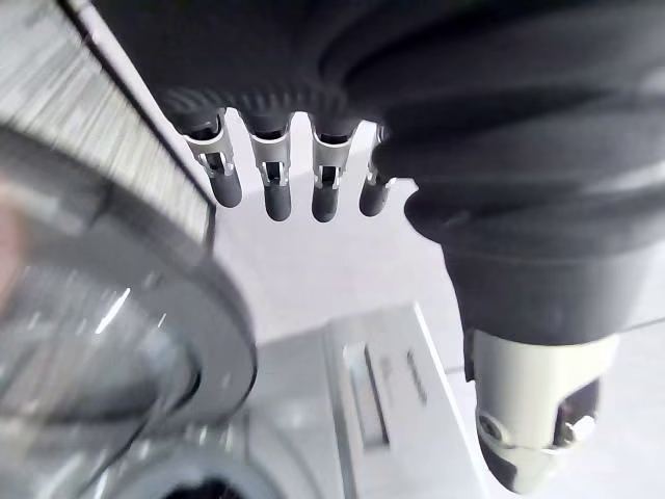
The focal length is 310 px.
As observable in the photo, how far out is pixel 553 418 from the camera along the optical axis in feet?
0.314

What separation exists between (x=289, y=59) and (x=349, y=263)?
1.095 metres

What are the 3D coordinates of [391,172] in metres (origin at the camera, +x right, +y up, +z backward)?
(0.011, 0.019, -0.070)

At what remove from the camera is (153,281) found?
164 millimetres

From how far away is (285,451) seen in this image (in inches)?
12.79

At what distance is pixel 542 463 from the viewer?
0.356 ft

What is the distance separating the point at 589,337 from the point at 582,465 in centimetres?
80.0

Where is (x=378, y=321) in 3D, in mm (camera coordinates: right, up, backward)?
(46, -75, -373)

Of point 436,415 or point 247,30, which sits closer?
point 247,30

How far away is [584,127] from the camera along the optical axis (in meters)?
0.044

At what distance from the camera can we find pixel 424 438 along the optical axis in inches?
11.44

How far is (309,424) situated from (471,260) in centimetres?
32.0

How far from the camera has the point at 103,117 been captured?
3.342ft

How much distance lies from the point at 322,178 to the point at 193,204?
141.1cm

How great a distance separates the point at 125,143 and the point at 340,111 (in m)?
1.299

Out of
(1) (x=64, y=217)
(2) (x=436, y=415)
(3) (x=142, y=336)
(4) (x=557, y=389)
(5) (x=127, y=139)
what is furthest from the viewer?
(5) (x=127, y=139)

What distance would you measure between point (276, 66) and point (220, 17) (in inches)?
0.50

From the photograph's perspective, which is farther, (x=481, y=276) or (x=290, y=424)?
(x=290, y=424)

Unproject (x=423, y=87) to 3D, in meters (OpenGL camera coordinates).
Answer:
(0.014, 0.028, -0.052)

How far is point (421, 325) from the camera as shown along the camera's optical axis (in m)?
0.358

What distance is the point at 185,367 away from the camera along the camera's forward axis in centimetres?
23.1

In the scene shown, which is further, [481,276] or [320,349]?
[320,349]

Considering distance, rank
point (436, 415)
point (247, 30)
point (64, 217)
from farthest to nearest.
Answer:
point (436, 415) > point (64, 217) > point (247, 30)
